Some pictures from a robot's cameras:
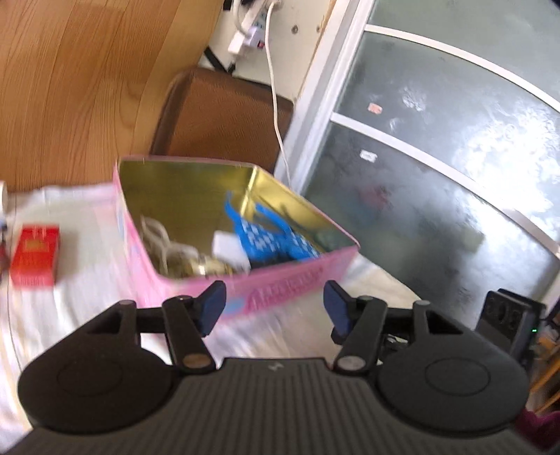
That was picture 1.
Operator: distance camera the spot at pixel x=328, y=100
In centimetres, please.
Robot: 61.8 centimeters
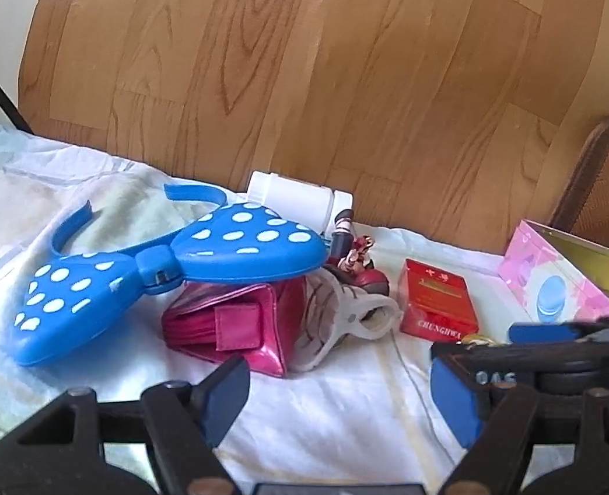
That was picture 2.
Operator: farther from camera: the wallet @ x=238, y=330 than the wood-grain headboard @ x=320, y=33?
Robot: No
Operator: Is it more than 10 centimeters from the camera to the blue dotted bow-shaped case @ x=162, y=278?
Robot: Yes
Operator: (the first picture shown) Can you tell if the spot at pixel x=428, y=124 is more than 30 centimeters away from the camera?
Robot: Yes
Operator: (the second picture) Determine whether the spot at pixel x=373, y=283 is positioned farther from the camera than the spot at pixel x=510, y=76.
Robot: No
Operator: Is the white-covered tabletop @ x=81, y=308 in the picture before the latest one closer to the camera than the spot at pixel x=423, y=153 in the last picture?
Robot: Yes
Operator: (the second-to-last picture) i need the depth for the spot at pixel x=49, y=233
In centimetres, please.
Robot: 22.7 centimeters
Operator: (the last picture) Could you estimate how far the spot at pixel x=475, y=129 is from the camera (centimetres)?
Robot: 47.7 centimeters
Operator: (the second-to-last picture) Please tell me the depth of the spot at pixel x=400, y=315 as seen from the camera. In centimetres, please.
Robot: 8.6 centimeters
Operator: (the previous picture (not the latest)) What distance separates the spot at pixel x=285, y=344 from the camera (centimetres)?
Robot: 25.7 centimeters
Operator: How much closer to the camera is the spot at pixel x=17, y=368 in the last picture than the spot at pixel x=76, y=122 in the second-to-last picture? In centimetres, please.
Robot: 16.2 centimeters
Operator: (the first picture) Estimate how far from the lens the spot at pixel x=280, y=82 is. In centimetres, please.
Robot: 60.0 centimeters
